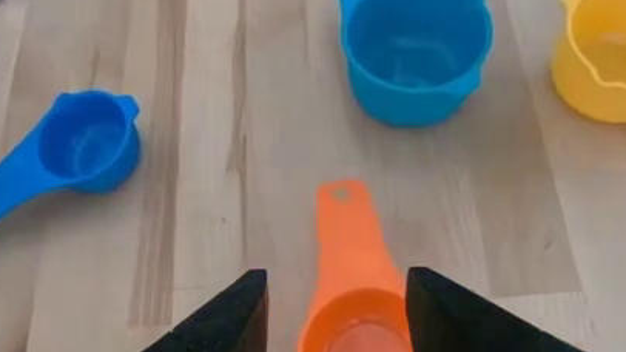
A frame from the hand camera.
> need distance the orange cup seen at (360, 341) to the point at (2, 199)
236 millimetres
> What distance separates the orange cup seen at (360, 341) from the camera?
266 millimetres
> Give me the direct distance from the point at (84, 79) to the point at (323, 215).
224 millimetres
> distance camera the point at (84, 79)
373 millimetres
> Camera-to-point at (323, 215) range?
277 millimetres
